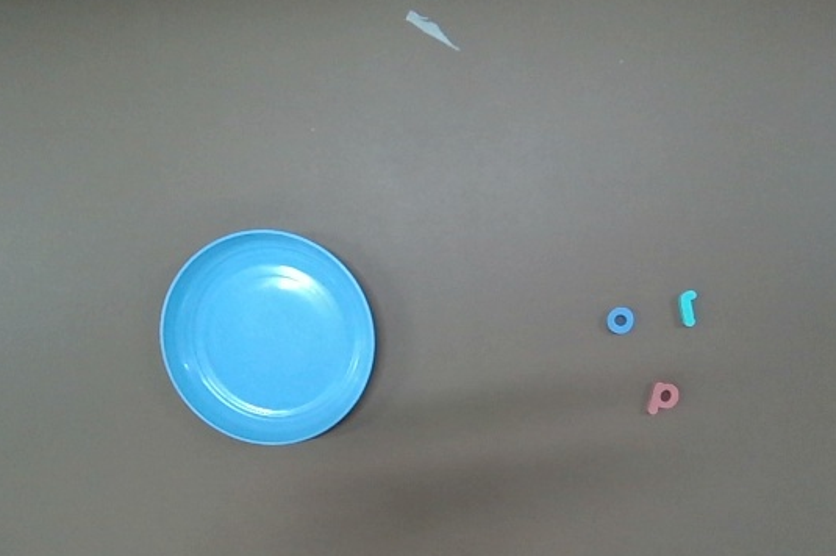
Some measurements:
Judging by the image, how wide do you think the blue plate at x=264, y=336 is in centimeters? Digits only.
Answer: 19.9
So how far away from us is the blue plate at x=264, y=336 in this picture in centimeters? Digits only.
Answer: 57.0
